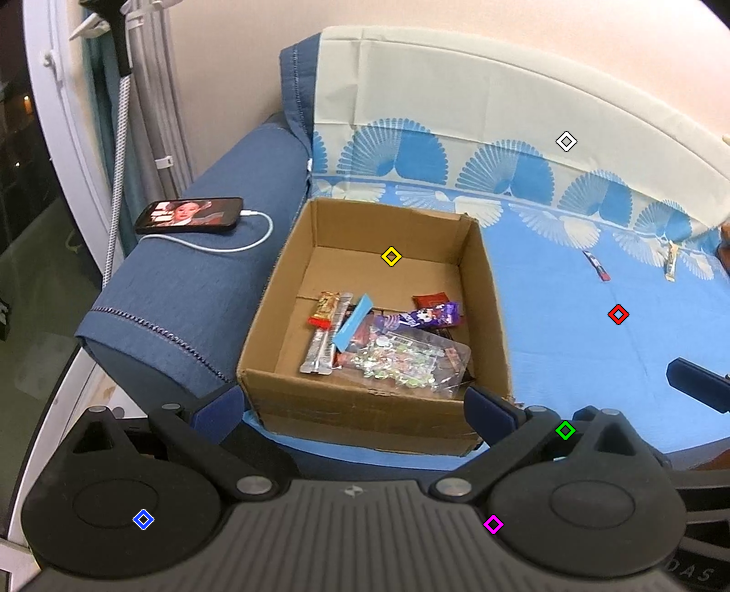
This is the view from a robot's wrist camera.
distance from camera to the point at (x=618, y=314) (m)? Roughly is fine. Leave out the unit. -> 0.55
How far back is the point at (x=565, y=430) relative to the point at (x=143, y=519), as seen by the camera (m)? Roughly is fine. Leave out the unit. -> 0.04
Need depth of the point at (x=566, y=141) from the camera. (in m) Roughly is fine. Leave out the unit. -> 0.67
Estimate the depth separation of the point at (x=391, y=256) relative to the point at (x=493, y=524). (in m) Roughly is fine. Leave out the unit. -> 0.56
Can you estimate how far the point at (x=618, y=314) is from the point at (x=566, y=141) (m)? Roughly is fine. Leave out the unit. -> 0.45
